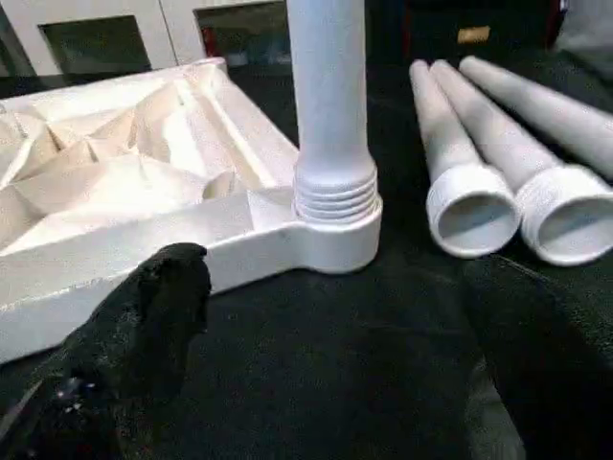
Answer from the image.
What's the distance to pixel (585, 369) from the camera position? Round it. Say it as you would aloud. Six centimetres.
